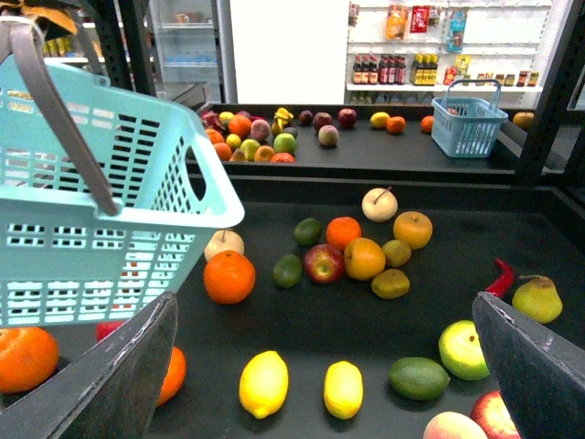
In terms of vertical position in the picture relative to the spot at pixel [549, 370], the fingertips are further up.
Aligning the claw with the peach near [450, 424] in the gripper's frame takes 18.2 centimeters to the right and 35.9 centimeters down.
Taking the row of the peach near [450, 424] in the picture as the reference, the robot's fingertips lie above it.
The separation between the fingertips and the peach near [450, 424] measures 44.2 centimeters.
